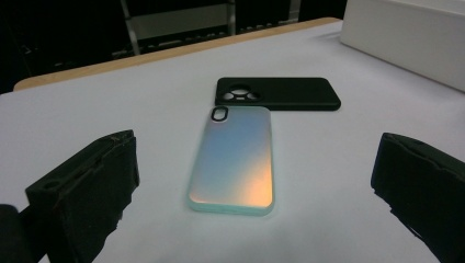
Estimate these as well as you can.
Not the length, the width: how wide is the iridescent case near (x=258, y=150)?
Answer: It measures about 7.2 centimeters.
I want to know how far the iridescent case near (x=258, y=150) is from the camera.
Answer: The iridescent case near (x=258, y=150) sits about 24.0 centimeters away.
